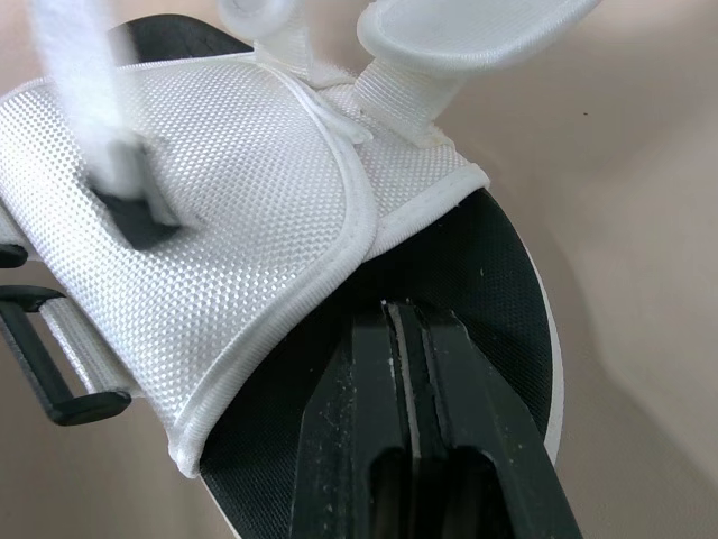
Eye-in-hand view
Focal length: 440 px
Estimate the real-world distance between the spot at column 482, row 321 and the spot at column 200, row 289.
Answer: Looks like 6.0 centimeters.
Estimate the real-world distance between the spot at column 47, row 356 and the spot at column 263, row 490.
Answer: Looks like 4.8 centimeters.
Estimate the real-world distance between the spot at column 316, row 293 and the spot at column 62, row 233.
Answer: Looks like 5.6 centimeters.
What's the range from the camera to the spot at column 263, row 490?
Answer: Roughly 8.2 centimeters.
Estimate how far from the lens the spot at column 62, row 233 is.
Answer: Around 9.1 centimeters.
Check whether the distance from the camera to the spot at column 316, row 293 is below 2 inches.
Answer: nope
